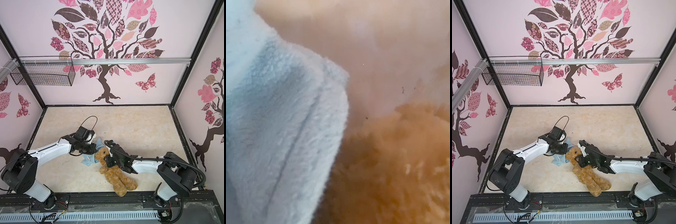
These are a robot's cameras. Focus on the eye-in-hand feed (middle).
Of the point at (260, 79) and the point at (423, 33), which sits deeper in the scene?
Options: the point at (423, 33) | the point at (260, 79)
the point at (423, 33)

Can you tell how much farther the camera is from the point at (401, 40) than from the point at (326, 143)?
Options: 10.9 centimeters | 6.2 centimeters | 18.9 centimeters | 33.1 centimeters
10.9 centimeters

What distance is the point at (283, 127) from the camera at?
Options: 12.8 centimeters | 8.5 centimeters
8.5 centimeters

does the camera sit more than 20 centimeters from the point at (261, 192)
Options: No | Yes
No

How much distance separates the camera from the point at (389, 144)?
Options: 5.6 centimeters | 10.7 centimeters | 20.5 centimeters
10.7 centimeters

